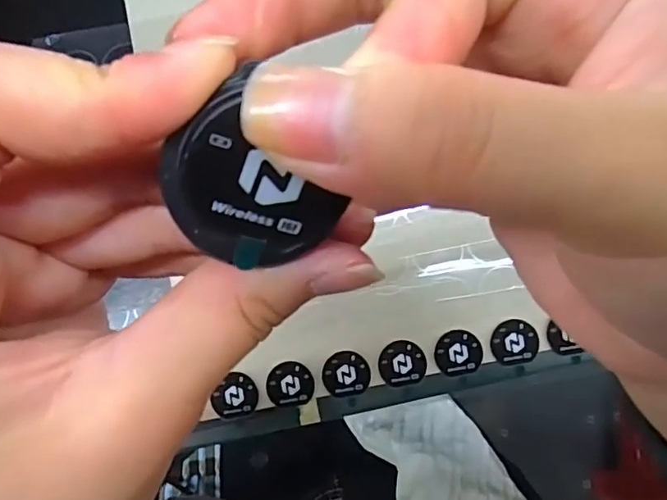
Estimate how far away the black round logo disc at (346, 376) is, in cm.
27.5
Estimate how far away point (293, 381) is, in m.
0.271
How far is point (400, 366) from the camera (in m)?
0.273
